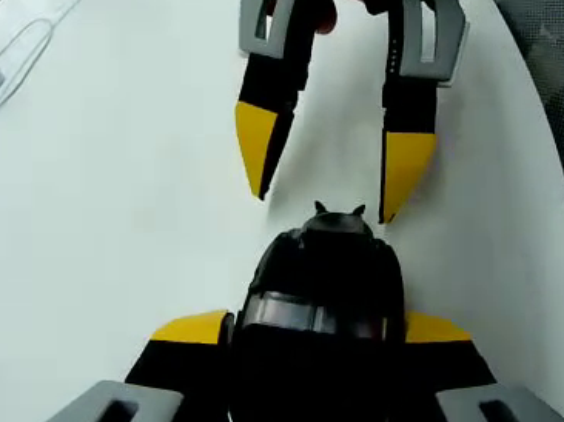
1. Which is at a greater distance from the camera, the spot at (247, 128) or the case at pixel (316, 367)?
the spot at (247, 128)
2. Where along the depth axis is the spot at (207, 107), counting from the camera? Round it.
about 0.22m
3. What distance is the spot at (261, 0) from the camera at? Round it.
about 0.12m
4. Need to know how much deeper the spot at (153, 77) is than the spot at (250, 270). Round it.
about 0.07m
